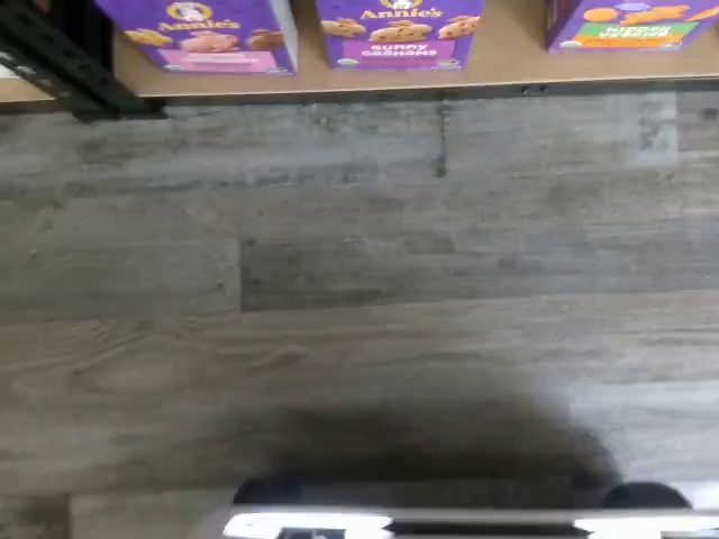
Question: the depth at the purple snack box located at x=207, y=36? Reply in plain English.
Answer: The purple snack box located at x=207, y=36 lies at roughly 0.598 metres from the camera.

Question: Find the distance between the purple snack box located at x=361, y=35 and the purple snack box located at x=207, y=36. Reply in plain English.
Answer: The real-world distance between the purple snack box located at x=361, y=35 and the purple snack box located at x=207, y=36 is approximately 0.136 metres.

